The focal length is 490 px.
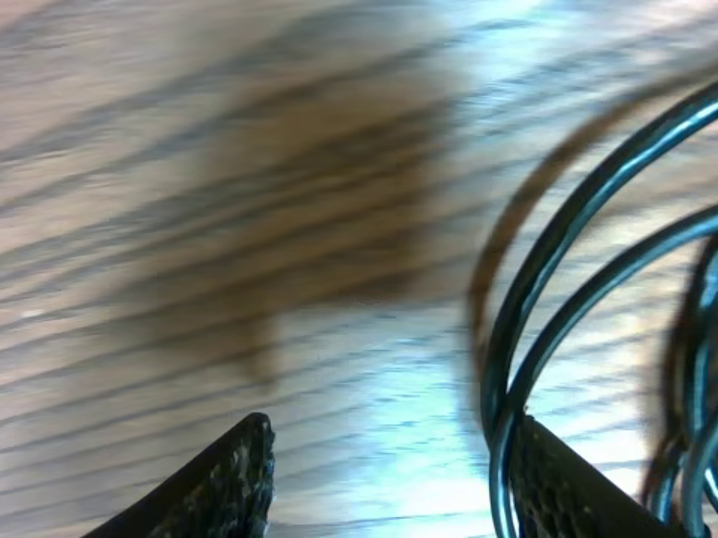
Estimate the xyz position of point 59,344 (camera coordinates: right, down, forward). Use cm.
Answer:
(-6.4, 1.6, 10.9)

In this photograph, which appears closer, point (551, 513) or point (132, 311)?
point (551, 513)

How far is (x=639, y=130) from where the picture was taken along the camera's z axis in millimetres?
89

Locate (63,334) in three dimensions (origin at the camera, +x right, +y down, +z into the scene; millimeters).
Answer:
(-63, 14, 108)

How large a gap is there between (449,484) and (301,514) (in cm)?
3.7

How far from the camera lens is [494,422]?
10.8 centimetres

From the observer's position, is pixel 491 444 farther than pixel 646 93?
Yes

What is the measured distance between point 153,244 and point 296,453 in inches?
2.25

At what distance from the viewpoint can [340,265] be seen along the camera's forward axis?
0.330ft

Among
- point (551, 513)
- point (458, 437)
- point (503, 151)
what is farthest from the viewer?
point (458, 437)

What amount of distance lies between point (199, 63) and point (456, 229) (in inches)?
2.25

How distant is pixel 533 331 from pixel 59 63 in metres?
0.11

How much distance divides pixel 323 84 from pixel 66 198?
0.06 metres

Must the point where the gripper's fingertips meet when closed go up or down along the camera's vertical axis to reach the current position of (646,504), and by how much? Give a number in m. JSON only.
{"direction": "down", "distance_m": 0.026}

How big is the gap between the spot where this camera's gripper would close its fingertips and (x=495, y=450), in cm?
2.9

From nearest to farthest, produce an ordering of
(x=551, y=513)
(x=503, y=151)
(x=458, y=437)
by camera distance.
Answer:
(x=551, y=513)
(x=503, y=151)
(x=458, y=437)

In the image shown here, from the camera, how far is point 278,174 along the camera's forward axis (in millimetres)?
95

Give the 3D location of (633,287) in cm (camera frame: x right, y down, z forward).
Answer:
(5.9, 0.4, 9.9)

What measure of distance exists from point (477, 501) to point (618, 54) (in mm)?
104

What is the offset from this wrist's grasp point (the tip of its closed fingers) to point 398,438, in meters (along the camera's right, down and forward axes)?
(0.003, 0.006, 0.018)

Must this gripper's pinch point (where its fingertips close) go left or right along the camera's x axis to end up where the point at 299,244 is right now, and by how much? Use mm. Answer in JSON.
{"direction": "left", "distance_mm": 18}

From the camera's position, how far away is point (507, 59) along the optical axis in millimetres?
87

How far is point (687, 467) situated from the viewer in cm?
10.2

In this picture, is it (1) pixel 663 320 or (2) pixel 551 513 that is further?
(1) pixel 663 320

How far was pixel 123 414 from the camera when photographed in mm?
114

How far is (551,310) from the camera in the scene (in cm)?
10.2

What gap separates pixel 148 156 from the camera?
96mm
